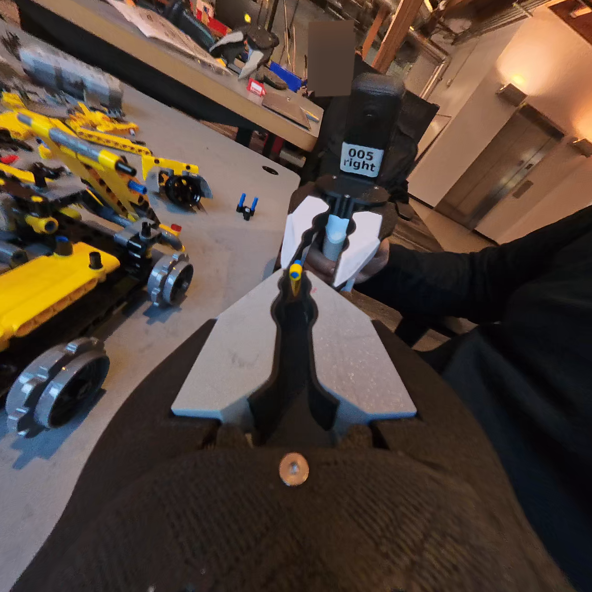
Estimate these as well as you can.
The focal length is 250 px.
[request] Tell me the depth offset from point (160,334) to point (326,204). [cm]
[reply] 6.9 cm
[request] What's the straight distance from point (562,342) over to point (160,334) in cm?
[reply] 29.2 cm
[request] For the log: distance between point (351,144) and point (409,110) in cm?
[reply] 121.4 cm
[request] Which has the larger distance to the camera, point (162,38) or point (562,342)?
[reply] Point (162,38)
